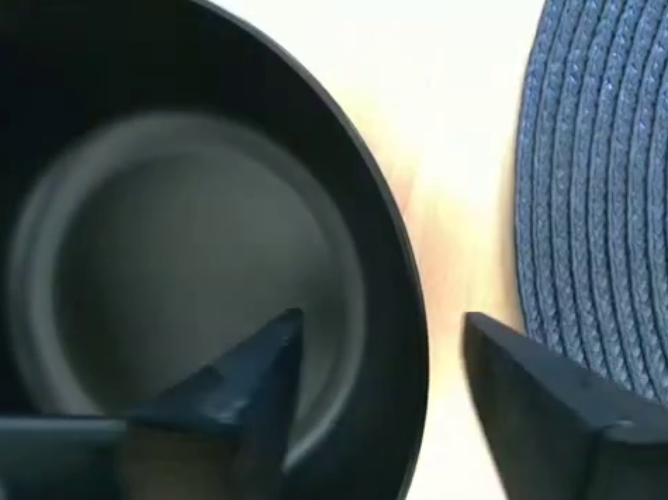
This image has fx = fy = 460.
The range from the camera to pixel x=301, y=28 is 14.1 cm.
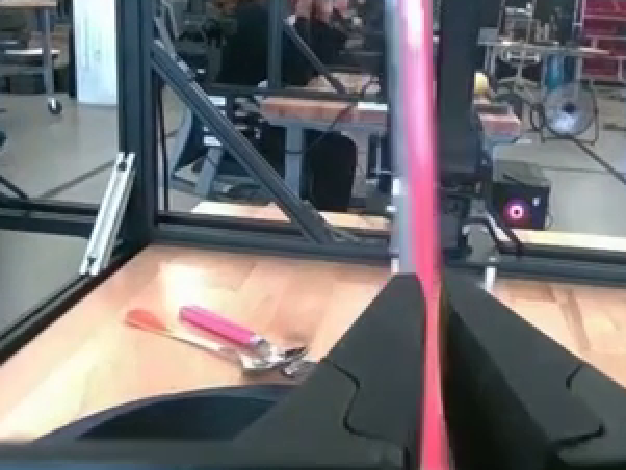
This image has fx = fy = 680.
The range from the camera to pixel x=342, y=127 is 179.5 cm.
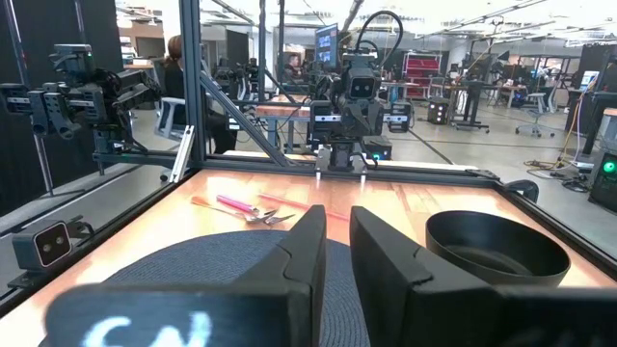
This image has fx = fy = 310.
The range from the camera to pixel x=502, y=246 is 46.4 cm.
